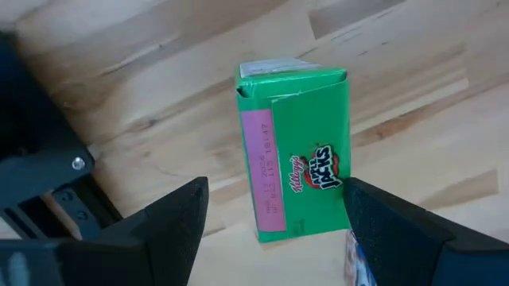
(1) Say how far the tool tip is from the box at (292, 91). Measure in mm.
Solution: The box at (292, 91) is 42mm away.
